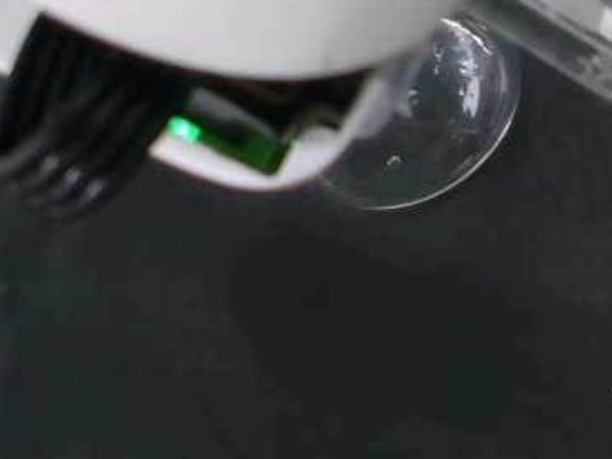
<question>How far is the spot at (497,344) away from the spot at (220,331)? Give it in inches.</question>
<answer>2.6</answer>
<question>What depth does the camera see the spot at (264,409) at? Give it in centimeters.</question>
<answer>22.7</answer>
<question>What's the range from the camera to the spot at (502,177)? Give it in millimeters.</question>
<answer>223</answer>
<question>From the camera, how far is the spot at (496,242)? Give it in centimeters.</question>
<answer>21.8</answer>
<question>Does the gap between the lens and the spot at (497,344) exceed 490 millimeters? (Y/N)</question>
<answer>N</answer>
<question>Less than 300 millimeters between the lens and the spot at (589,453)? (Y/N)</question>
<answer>Y</answer>
